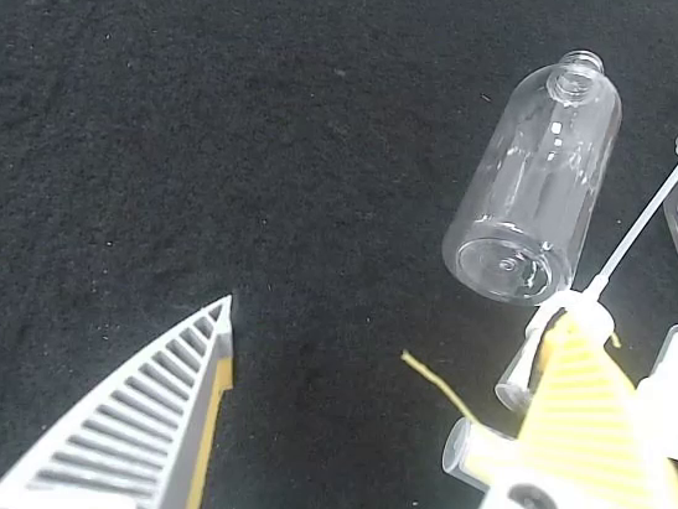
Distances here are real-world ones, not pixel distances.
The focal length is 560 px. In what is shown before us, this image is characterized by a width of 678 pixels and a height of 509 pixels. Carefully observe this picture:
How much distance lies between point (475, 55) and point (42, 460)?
24.5 cm

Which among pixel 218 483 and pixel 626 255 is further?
pixel 626 255

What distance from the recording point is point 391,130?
0.23 m

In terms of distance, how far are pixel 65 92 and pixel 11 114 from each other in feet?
0.07

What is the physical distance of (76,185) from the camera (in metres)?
0.19

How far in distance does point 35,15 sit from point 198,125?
83mm

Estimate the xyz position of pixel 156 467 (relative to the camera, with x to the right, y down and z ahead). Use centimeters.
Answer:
(-2.8, 3.2, 8.5)

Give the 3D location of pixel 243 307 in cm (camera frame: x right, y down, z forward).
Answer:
(-3.1, 1.7, 18.2)

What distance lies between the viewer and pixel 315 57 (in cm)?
24.1

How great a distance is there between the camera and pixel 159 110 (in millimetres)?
210

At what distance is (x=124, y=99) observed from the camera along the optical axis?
208mm

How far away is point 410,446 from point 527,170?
97 mm

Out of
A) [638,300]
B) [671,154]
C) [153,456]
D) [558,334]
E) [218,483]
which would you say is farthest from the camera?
[671,154]

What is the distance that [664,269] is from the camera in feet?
0.76

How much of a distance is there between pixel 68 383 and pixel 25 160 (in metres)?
0.08

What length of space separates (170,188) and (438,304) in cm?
10.2

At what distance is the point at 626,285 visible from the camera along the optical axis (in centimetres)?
22.3

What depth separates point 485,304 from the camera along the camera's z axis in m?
0.20

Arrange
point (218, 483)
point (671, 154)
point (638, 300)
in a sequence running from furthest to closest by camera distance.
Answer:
1. point (671, 154)
2. point (638, 300)
3. point (218, 483)

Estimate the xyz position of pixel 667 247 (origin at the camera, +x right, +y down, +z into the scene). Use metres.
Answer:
(0.131, -0.003, 0.237)

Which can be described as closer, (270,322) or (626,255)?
(270,322)

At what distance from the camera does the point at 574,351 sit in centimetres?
12.2

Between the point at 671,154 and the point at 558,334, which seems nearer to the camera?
the point at 558,334
